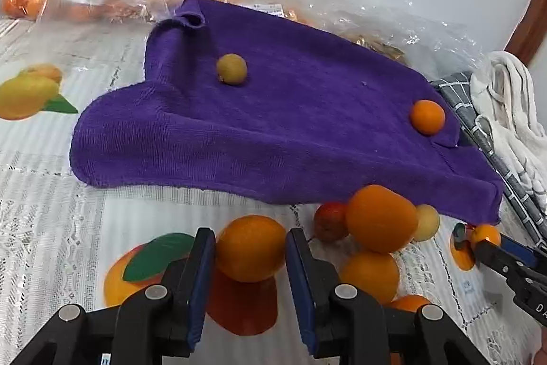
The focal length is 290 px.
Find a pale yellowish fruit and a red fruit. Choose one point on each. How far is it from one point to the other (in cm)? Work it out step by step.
Pale yellowish fruit: at (426, 222), depth ≈ 17.5 cm
Red fruit: at (330, 221), depth ≈ 15.5 cm
Offset in the image plane ≈ 8.0 cm
Depth offset = 17.5 - 15.5 = 2.0 cm
Straight-line distance = sqrt(offset in the image plane^2 + depth offset^2) = sqrt(8.0^2 + 2.0^2) = 8.2 cm
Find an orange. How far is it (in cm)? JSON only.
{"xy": [251, 248], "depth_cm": 11.8}
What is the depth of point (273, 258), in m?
0.120
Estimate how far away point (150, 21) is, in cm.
24.6
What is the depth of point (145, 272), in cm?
12.2
